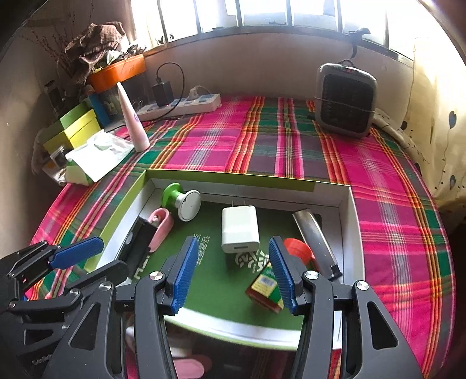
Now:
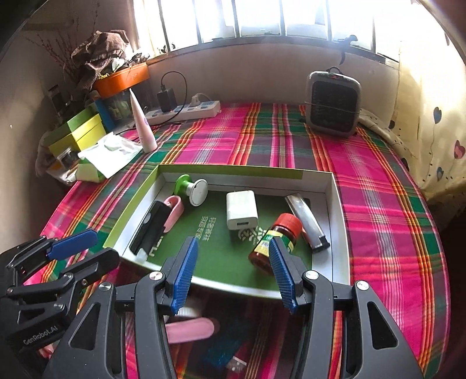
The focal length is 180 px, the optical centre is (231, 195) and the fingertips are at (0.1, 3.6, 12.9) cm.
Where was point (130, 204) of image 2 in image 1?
[116, 213]
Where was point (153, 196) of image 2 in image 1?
[140, 204]
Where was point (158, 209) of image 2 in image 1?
[140, 228]
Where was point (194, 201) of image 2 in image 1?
[184, 216]
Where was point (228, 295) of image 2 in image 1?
[218, 342]
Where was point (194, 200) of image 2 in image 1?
[184, 215]
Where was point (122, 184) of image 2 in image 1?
[110, 189]
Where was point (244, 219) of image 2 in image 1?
[243, 243]
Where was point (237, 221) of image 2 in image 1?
[234, 245]
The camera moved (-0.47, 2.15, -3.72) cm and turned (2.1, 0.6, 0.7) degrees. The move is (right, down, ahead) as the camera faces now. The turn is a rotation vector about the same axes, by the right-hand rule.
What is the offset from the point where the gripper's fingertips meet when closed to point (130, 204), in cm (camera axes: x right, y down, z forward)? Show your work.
In image 1: (116, 213)
Lens distortion: too large to triangulate
Depth ≈ 19.8 cm
Right of the camera ≈ -12.6 cm
Down from the camera ≈ 1.1 cm
Offset = (right, down, depth) − fingertips = (-12.6, 1.1, 19.8) − (0.1, 3.6, 12.9) = (-12.7, -2.5, 6.9) cm
Between the fingers? no
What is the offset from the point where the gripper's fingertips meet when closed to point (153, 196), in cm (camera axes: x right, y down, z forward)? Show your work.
In image 1: (140, 204)
Lens distortion: too large to triangulate
Depth ≈ 24.2 cm
Right of the camera ≈ -11.4 cm
Down from the camera ≈ 0.0 cm
Offset = (right, down, depth) − fingertips = (-11.4, 0.0, 24.2) − (0.1, 3.6, 12.9) = (-11.5, -3.6, 11.3) cm
Between the fingers? no
